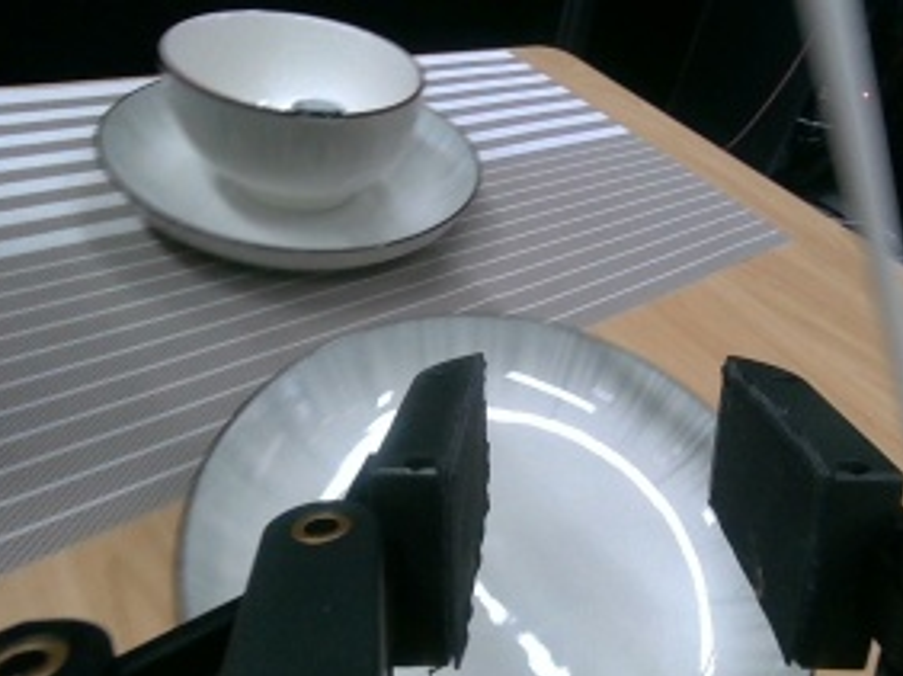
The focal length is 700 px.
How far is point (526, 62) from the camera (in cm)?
58.3
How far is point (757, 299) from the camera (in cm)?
39.4
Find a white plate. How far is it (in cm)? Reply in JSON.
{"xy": [622, 674], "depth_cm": 20.8}
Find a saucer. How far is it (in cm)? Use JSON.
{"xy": [283, 229], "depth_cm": 33.0}
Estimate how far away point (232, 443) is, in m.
0.200
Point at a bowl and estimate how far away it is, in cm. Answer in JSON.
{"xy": [292, 88], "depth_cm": 36.0}
